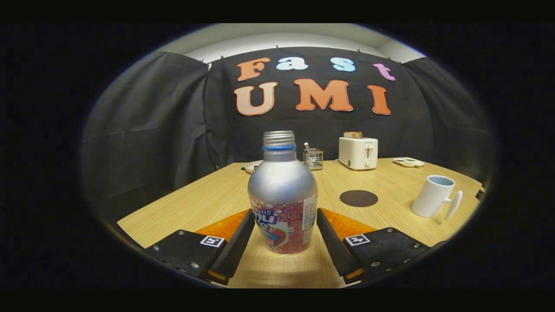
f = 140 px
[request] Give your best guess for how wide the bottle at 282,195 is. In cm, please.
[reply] Looks like 6.7 cm.
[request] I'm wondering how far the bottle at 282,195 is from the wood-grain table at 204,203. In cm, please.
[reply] I'd say 30.3 cm.
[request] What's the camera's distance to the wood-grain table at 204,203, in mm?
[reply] 321 mm from the camera.
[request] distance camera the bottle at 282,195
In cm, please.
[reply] Roughly 11.8 cm from the viewpoint.
